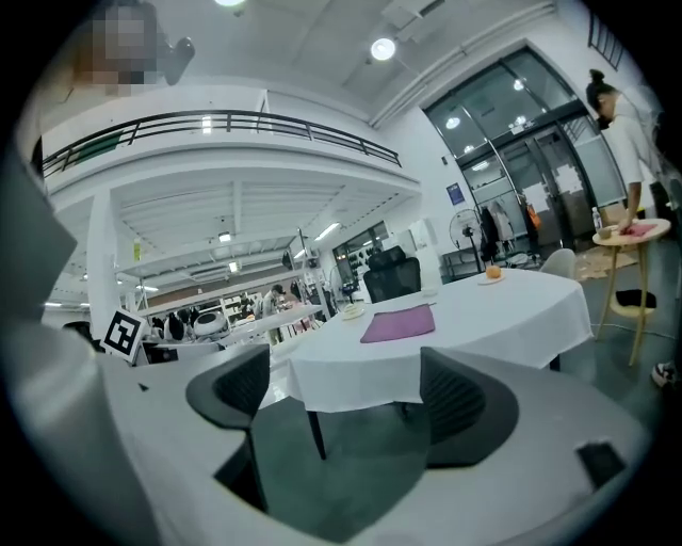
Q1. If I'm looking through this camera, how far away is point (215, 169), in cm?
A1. It's about 126.2 cm away.

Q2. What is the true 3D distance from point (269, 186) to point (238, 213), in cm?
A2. About 71.0 cm, straight-line.

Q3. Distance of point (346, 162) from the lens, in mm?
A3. 2289 mm.

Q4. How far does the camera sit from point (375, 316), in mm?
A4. 839 mm or so.

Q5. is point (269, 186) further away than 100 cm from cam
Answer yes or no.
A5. yes

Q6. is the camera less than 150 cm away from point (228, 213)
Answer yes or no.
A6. no

